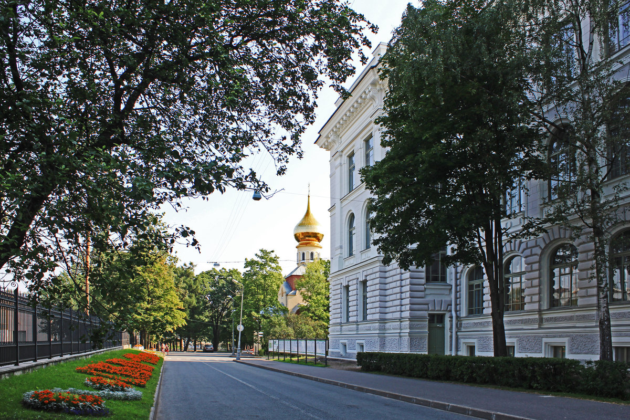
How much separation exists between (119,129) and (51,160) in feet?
5.18

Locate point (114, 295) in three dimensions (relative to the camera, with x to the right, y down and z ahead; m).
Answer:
(-3.14, 1.33, 8.50)

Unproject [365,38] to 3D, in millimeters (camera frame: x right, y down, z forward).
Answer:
(1127, -3852, 12219)

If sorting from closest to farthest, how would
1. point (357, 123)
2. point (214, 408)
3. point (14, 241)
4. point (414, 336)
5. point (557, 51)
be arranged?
point (14, 241)
point (214, 408)
point (557, 51)
point (414, 336)
point (357, 123)

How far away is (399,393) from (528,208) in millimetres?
10871

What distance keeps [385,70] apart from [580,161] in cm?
834

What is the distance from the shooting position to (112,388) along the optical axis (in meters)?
12.8

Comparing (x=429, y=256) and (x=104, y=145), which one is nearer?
(x=104, y=145)

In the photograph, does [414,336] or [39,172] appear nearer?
[39,172]

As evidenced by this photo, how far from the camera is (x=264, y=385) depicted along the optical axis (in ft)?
64.1

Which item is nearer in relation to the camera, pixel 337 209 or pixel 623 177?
pixel 623 177

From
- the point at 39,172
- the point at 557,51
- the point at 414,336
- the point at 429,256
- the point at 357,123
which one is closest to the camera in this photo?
the point at 39,172

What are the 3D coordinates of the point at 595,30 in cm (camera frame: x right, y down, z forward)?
(823, -527, 1598)

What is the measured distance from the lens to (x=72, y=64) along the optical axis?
8297mm

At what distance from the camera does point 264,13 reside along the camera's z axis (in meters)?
10.6

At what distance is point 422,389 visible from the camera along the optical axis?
636 inches

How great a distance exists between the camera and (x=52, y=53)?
784 centimetres

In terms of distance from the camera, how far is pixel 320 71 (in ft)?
39.5

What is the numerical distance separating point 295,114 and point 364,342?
1030 inches

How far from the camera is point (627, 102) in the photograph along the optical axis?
16.4 m

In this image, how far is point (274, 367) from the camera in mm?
31453

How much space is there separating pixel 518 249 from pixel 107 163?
19.9 metres

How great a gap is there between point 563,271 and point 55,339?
18.3 m
